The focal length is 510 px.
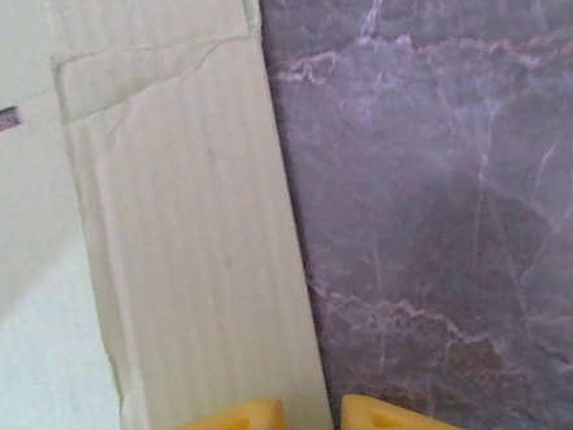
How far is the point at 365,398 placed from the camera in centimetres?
8.6

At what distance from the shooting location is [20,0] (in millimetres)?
122

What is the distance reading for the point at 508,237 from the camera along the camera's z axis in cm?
8.8

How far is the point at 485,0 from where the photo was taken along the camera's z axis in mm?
91

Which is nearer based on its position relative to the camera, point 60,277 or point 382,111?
point 382,111

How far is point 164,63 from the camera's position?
0.11 metres

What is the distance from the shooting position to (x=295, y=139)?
101 millimetres

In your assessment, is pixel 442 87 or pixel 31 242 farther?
pixel 31 242

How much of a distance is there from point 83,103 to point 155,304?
4.8 cm

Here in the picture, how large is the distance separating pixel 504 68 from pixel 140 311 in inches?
3.42

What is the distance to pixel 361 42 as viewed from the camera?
3.84 inches

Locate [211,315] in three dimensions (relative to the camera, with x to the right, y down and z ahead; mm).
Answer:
(-16, 21, 105)

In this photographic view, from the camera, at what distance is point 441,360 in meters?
0.09

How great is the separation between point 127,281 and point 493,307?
75mm

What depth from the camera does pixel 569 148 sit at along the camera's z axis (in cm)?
8.6

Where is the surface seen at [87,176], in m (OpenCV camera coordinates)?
(-0.044, -0.009, 0.114)

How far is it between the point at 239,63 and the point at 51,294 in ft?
0.22

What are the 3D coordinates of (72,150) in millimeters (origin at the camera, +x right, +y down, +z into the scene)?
(-48, -14, 115)

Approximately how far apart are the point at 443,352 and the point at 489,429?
16mm

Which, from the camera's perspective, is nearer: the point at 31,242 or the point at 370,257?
the point at 370,257

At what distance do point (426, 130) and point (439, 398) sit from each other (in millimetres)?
49
